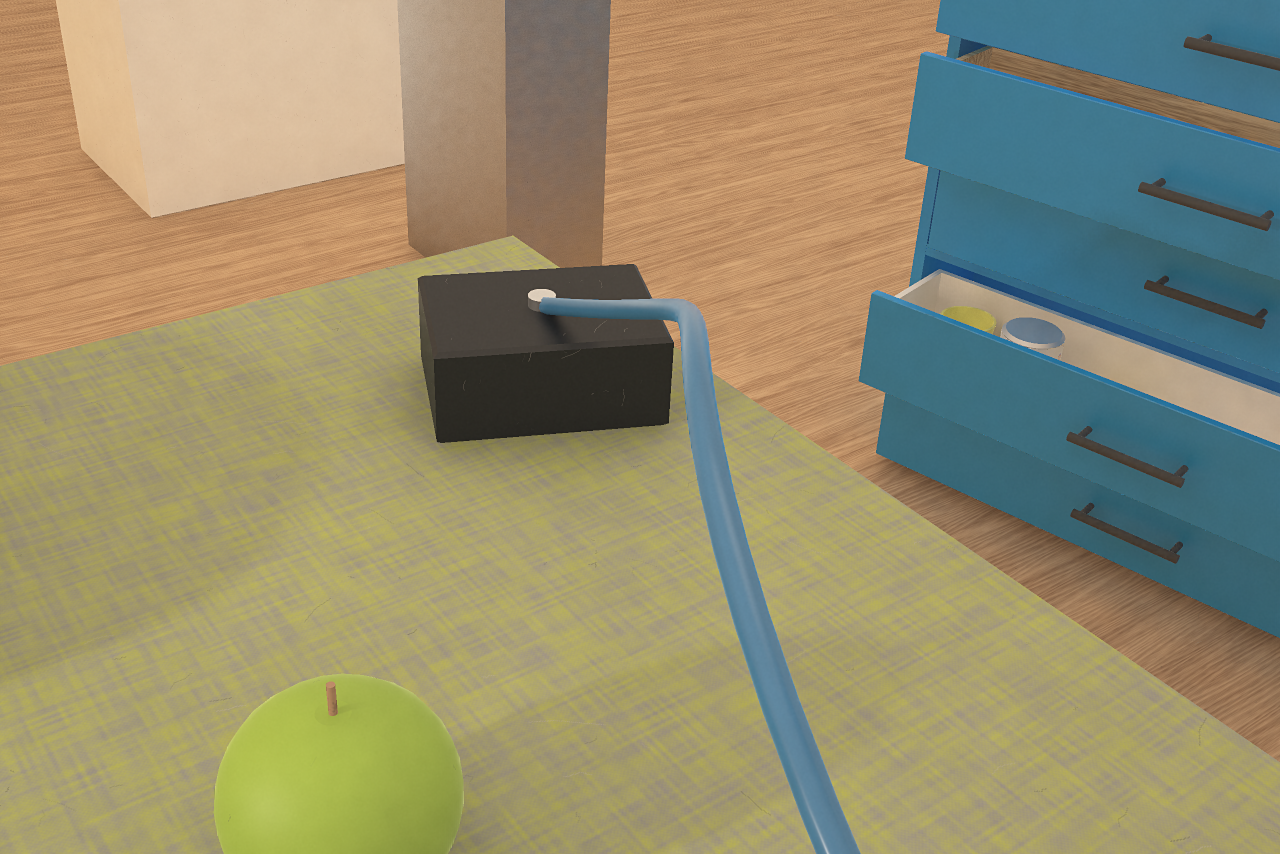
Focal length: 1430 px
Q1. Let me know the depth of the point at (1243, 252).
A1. About 4.7 ft.

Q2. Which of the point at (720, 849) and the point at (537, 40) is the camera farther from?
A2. The point at (537, 40) is further.

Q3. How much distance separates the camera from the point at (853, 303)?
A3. 7.6 ft.

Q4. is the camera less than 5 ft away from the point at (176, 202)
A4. No

